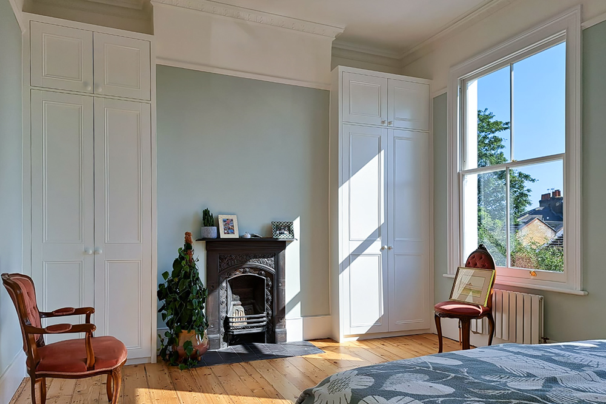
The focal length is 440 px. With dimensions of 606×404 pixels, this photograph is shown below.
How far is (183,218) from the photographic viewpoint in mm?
4184

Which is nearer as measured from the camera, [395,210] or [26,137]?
[26,137]

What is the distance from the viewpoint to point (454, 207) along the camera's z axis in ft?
15.1

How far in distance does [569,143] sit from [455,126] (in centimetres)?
132

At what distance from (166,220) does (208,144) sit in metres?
0.84

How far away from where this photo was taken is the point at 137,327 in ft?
12.2

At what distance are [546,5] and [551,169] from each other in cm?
138

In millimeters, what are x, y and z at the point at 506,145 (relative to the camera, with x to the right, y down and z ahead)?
(1906, -530, 4117)

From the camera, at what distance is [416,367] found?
1637mm

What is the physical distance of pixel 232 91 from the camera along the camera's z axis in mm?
4418

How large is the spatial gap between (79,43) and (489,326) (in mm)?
4248

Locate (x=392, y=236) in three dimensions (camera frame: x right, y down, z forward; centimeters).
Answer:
(98, 38, 479)

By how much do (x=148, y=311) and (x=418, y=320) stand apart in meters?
2.86

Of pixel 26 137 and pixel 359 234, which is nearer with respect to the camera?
pixel 26 137

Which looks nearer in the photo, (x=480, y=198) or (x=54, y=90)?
(x=54, y=90)

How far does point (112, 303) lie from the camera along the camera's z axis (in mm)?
3641

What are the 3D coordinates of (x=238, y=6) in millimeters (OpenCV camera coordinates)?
(-628, -1897, 4289)

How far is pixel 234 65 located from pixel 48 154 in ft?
6.22

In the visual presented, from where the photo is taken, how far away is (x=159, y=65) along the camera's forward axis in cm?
413

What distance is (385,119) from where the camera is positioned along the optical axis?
482 cm

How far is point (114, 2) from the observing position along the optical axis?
13.6ft
